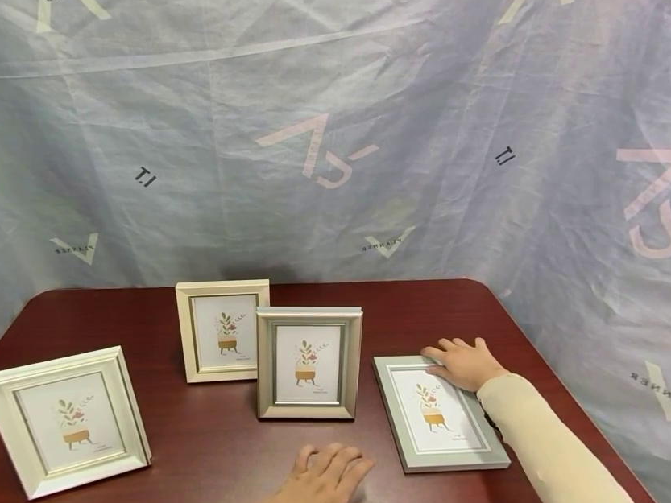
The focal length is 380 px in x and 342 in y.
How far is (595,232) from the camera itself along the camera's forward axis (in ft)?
2.013

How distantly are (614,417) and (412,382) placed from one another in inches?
11.51

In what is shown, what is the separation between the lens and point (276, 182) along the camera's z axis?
2.061 ft

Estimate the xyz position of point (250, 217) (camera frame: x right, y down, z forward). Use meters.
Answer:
(-0.155, -0.068, 0.676)

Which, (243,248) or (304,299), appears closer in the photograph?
(243,248)

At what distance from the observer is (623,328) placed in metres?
0.600

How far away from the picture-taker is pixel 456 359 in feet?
2.062

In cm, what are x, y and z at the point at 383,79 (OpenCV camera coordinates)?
(6.5, -26.8, 53.9)

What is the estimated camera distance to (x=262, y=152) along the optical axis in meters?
0.583

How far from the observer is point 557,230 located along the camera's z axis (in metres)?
0.716

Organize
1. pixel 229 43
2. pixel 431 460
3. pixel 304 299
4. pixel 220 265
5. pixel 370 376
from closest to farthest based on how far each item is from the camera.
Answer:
1. pixel 229 43
2. pixel 431 460
3. pixel 370 376
4. pixel 220 265
5. pixel 304 299

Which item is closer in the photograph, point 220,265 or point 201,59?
point 201,59

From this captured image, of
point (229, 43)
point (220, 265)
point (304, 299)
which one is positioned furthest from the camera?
point (304, 299)

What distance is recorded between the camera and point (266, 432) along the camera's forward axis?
57.3cm

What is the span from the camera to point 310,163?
24.01 inches

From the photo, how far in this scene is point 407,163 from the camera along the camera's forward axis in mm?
682

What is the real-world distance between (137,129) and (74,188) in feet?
0.629

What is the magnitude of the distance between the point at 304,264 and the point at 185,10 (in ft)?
1.739

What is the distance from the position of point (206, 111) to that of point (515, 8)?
45.5cm

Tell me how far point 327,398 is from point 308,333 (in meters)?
0.127

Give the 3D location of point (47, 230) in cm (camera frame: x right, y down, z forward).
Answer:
(-56.6, -4.4, 68.4)

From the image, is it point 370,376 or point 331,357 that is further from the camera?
point 370,376

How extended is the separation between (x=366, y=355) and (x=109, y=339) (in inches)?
19.26
